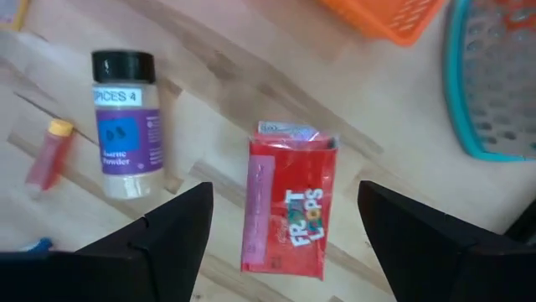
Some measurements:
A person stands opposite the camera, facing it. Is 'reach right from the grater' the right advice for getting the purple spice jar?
yes

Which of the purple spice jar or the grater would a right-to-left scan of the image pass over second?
the purple spice jar

